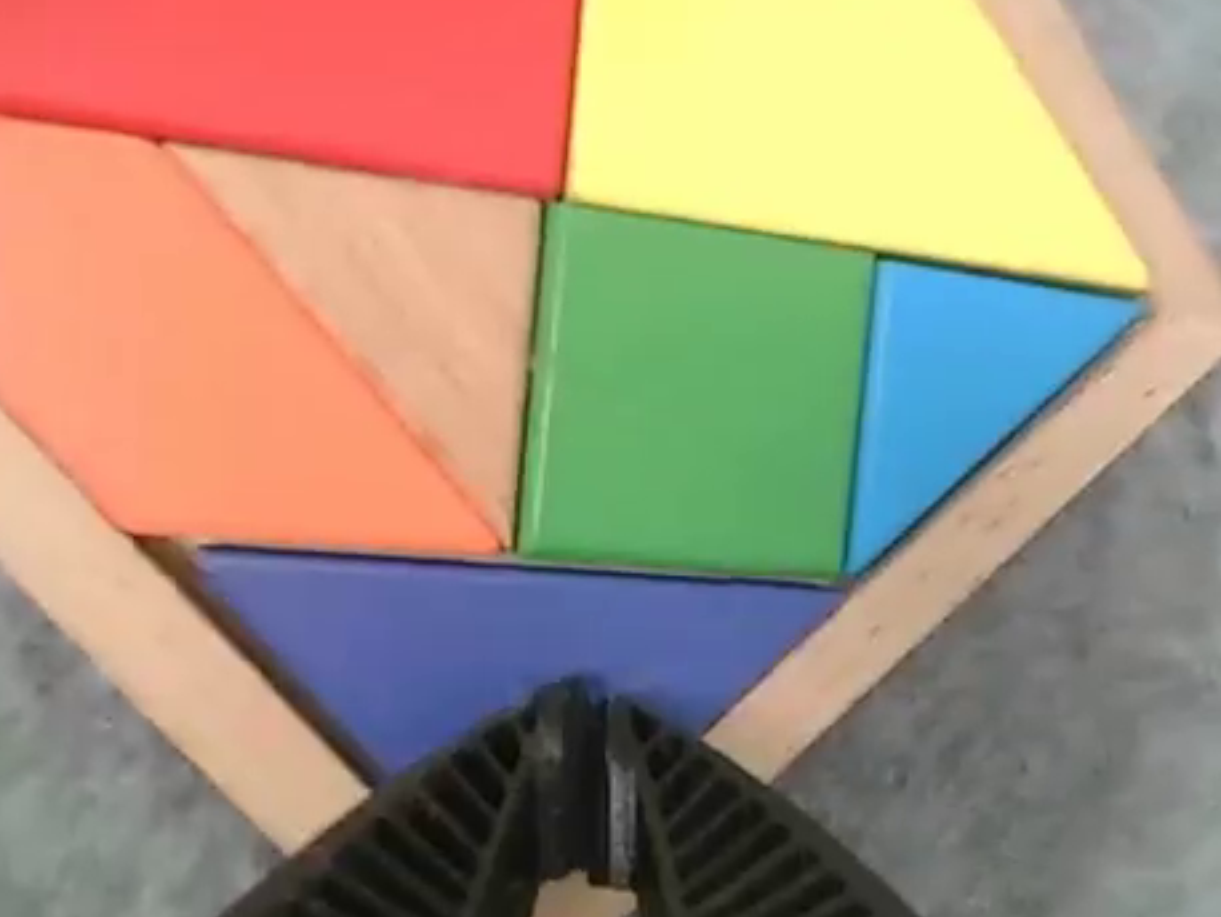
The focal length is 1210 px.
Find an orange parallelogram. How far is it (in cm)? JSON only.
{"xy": [113, 323], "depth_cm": 10.8}
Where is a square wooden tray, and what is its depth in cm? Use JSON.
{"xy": [1041, 454], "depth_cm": 13.7}
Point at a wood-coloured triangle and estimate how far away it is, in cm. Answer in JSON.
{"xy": [393, 294], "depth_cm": 11.5}
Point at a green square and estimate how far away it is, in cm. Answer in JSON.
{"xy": [699, 385], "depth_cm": 12.3}
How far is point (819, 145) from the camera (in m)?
0.126
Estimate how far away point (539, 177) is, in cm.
11.9
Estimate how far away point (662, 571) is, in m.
0.125
